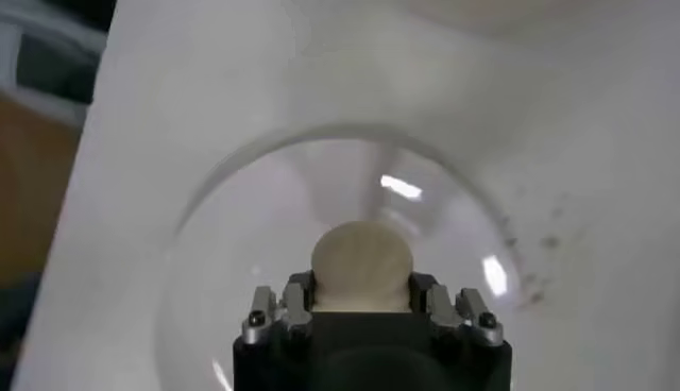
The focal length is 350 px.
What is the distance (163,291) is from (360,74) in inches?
10.14

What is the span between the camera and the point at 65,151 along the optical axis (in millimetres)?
1079

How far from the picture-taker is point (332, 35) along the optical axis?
0.319m

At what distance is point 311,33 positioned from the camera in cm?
31.7

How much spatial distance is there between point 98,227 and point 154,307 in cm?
8.4

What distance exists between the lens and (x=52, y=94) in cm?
81.8

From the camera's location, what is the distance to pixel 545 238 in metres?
0.339

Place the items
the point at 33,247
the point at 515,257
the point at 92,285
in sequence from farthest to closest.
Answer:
the point at 33,247
the point at 515,257
the point at 92,285

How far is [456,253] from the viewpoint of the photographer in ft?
1.054

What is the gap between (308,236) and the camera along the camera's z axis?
1.028ft

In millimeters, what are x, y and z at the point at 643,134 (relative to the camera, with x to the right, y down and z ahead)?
(298, -65, 348)

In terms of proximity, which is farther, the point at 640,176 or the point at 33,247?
the point at 33,247

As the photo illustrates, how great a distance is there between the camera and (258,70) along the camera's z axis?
1.025 ft

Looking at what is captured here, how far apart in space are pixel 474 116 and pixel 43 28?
963 mm

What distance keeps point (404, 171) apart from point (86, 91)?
0.872 meters

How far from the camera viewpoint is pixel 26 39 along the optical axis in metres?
0.784

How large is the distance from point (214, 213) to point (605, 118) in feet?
1.251

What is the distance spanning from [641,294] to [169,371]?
0.455 metres

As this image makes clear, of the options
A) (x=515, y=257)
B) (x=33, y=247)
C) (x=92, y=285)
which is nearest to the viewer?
(x=92, y=285)

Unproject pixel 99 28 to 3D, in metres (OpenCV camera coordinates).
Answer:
(-0.543, -0.380, 0.775)

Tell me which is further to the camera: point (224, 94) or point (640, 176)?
point (640, 176)

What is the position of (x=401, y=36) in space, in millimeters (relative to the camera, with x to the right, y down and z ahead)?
(53, -150, 324)
